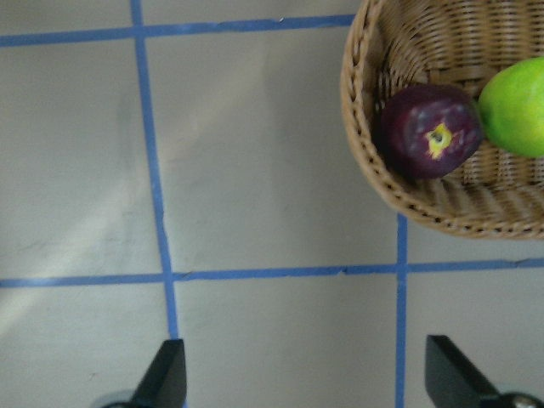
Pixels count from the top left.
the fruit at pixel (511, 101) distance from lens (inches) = 11.8
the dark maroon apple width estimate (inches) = 2.9
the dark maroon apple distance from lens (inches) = 11.4
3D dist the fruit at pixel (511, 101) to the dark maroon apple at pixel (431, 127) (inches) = 2.7
